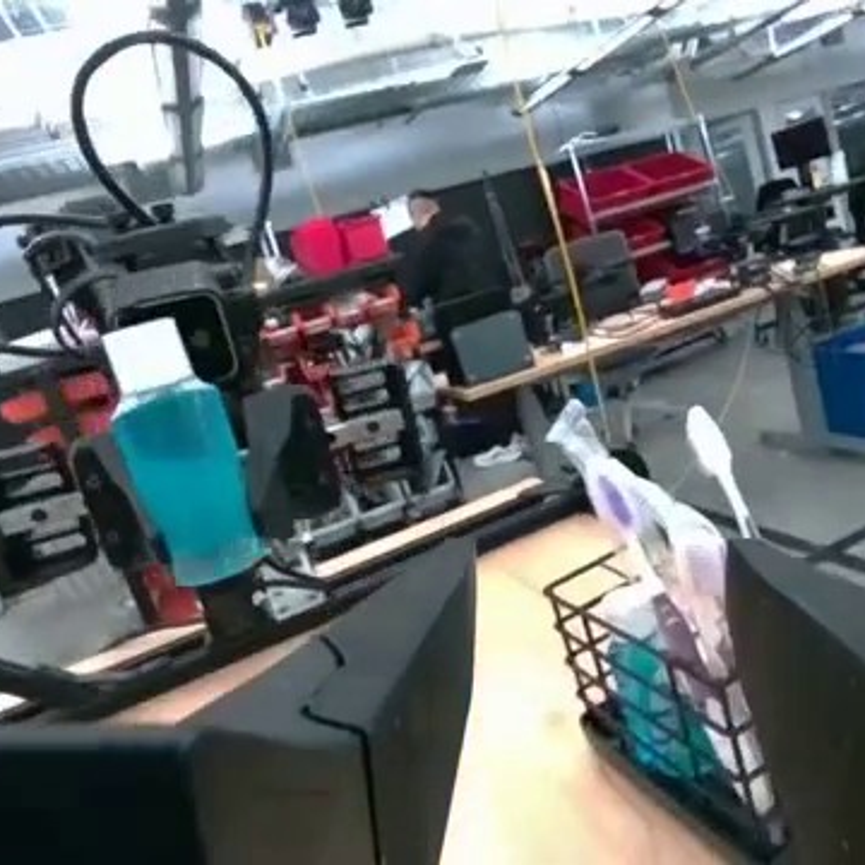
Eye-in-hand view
sideways alignment to the basket seen at (x=652, y=741)	Right 2.0 in
gripper line to the basket seen at (x=652, y=741), vertical (wrist cam)	Down 8.6 in
axial distance tip to the basket seen at (x=652, y=741)	8.3 in
